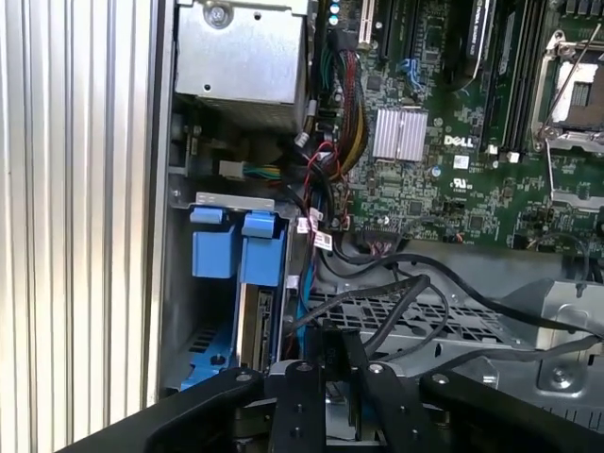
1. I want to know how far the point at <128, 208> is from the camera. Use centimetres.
36.1cm
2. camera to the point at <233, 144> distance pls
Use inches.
11.3in
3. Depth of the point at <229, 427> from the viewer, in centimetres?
9.6cm
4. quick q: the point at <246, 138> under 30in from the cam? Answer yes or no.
yes
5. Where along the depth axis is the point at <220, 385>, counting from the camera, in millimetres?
97mm
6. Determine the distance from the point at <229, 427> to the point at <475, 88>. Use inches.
13.3in
